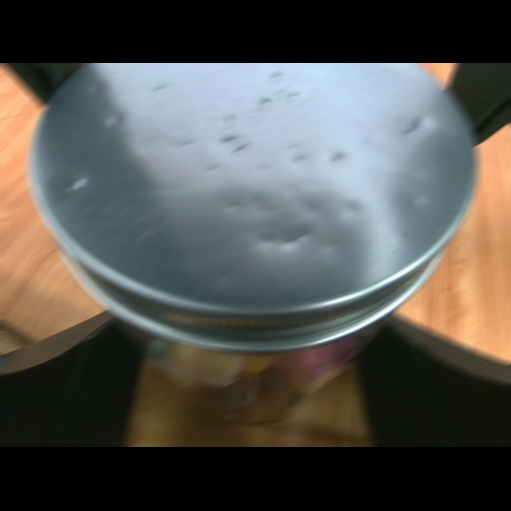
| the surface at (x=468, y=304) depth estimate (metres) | 0.154 |
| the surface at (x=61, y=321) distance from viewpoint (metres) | 0.152 |
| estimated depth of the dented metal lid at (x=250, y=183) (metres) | 0.061 |
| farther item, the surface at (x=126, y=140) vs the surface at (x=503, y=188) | surface at (x=503, y=188) |
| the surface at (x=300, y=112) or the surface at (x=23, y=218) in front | surface at (x=300, y=112) |
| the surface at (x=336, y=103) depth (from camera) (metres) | 0.070 |
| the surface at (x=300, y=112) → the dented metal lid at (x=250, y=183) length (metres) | 0.020 |
